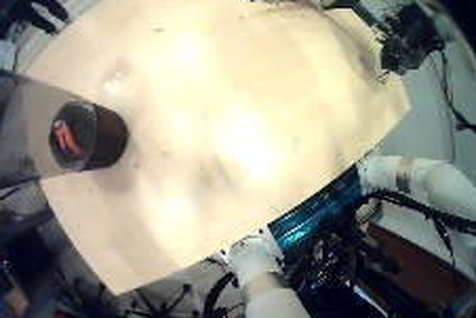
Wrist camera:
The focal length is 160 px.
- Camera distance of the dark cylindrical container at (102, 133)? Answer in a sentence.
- It's 7.6 inches away.
